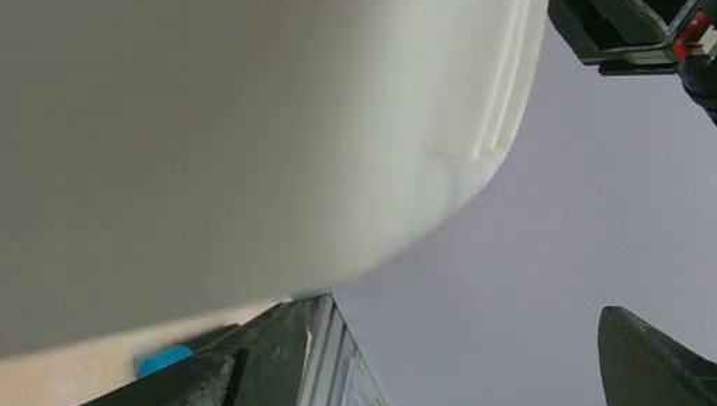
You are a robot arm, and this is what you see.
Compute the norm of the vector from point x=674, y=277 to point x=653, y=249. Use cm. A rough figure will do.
~5 cm
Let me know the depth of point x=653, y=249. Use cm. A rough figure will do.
Its depth is about 58 cm.
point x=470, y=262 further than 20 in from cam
yes
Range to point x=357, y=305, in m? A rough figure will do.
I'd say 0.65 m.
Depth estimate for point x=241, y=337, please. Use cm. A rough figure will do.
I'd estimate 12 cm.
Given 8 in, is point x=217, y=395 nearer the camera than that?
yes
